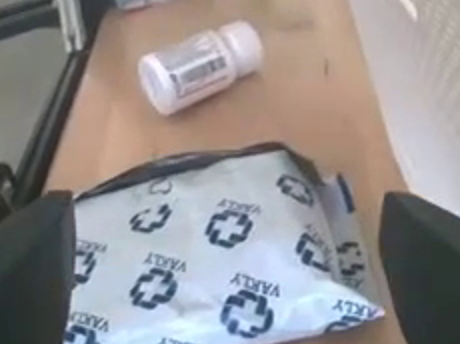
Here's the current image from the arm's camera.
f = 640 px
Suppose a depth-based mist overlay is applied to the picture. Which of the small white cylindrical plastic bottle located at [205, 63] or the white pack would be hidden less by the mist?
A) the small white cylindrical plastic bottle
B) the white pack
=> B
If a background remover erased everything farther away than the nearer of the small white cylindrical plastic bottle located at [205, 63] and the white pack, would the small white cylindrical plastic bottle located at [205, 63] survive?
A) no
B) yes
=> A
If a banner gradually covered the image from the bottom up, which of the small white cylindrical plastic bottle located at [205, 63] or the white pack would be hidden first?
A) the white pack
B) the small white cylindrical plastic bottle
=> A
